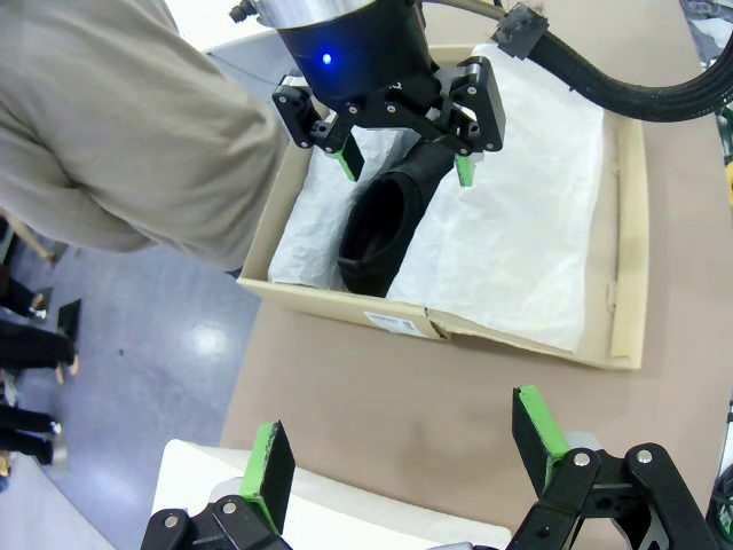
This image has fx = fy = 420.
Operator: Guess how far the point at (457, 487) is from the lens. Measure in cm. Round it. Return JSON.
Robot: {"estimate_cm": 40}
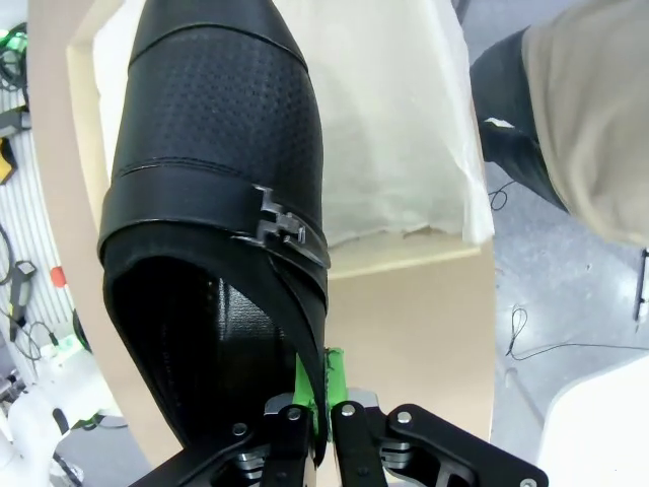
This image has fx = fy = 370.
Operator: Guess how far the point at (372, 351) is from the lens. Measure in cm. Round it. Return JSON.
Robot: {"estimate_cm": 44}
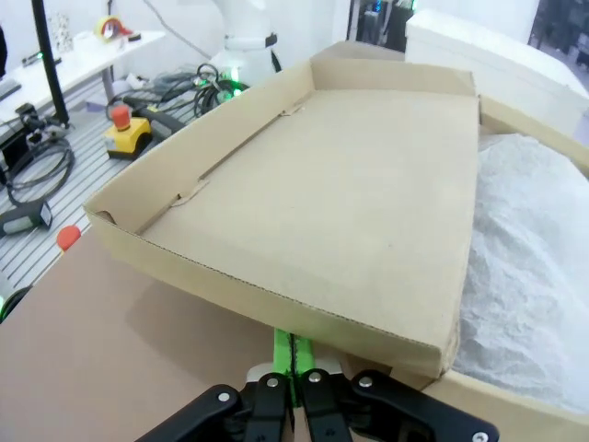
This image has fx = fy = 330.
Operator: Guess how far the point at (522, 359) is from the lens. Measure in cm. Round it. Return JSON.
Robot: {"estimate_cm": 15}
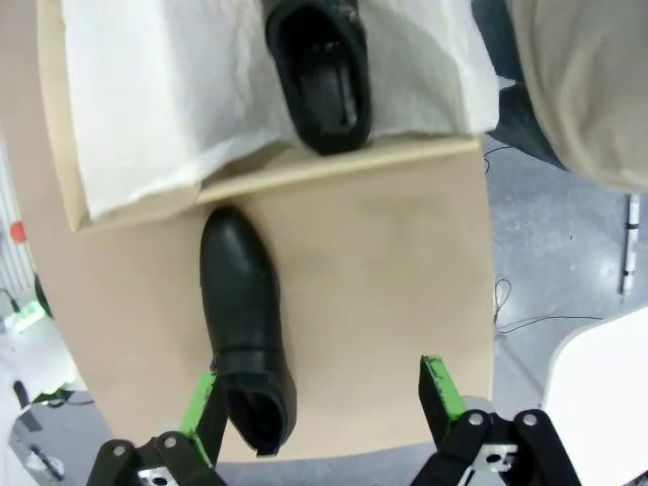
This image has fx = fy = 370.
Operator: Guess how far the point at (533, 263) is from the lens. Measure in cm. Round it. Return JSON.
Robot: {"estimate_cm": 132}
